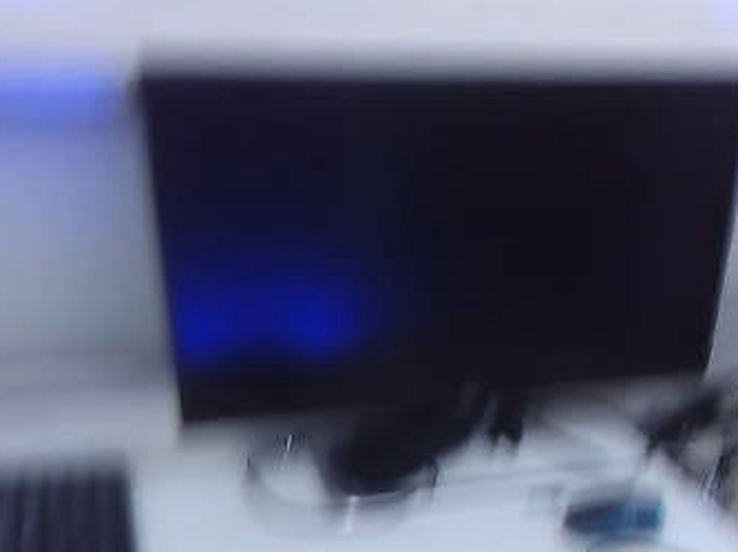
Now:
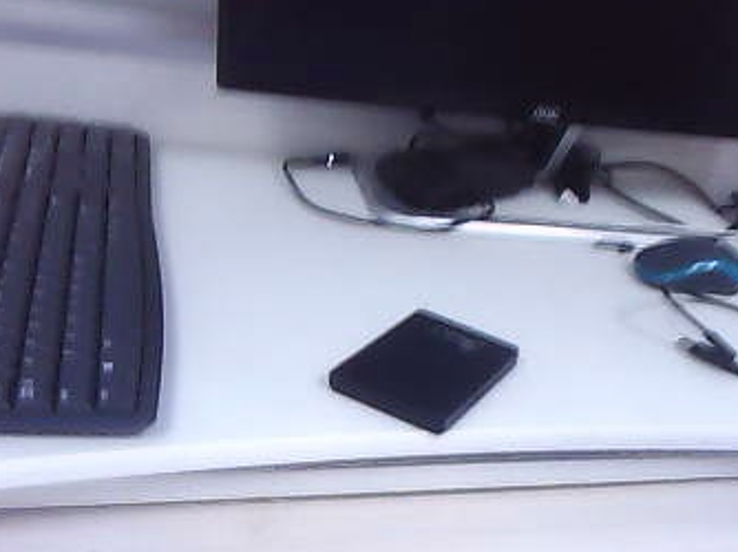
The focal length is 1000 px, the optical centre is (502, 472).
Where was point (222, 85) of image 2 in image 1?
[186, 418]
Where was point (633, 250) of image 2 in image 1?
[564, 496]
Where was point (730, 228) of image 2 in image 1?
[650, 447]
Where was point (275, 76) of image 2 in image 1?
[231, 406]
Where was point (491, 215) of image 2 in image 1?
[436, 479]
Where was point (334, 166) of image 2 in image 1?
[293, 448]
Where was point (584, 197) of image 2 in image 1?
[517, 438]
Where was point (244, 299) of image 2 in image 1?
out of view
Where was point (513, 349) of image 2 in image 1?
out of view
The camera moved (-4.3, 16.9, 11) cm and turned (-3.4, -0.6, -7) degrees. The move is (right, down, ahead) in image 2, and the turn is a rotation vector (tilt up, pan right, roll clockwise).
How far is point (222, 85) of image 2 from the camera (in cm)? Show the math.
In image 1: (186, 418)
Lens distortion: small
Without the rotation = (186, 418) rotated by (3.4, 0.6, 7) degrees = (208, 321)
Shift in y = 321 - 85 = 236 px
Pixels from centre = 321 - 472 = -151 px
Depth = (focal length × move down - pixels from centre × move ahead) / shift = (1000 × 16.9 - (-151) × 11) / 236 = (16900 - (-1661)) / 236 = 18561 / 236 = 78.6 cm
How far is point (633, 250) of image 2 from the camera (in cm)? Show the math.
In image 1: (564, 496)
Lens distortion: small
Without the rotation = (564, 496) rotated by (3.4, 0.6, 7) degrees = (575, 445)
Shift in y = 445 - 250 = 195 px
Pixels from centre = 445 - 472 = -27 px
Depth = (focal length × move down - pixels from centre × move ahead) / shift = (1000 × 16.9 - (-27) × 11) / 195 = (16900 - (-297)) / 195 = 17197 / 195 = 88.2 cm
